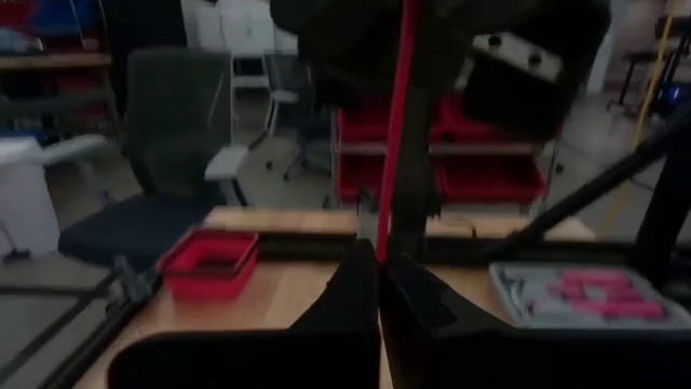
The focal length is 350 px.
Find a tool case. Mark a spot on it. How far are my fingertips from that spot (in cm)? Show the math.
Where the fingertips would meet: at (380, 258), depth ≈ 11.0 cm
Tool case: at (583, 292), depth ≈ 46.1 cm
Forward = object depth - fingertip depth = 46.1 - 11.0 = 35.1 cm
Right of the fingertips ≈ 30.4 cm
Down from the fingertips ≈ 10.7 cm
Straight-line distance = √(forward² + right² + down²) = √(35.1² + 30.4² + 10.7²) = 47.7 cm
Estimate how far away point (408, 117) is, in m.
0.48
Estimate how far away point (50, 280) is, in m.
1.79
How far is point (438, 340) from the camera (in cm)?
5.6
